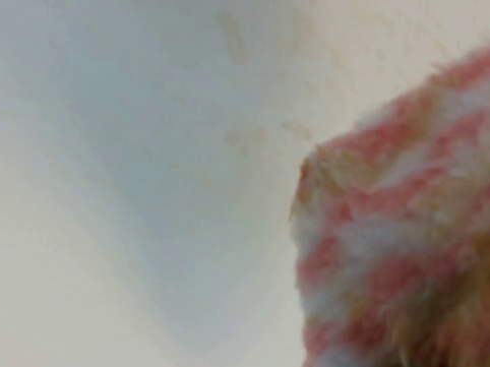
<question>Depth of the faint dried stain located at [246, 141] from the viewer?
A) 37 centimeters B) 20 centimeters C) 10 centimeters D) 5 centimeters</question>
<answer>B</answer>
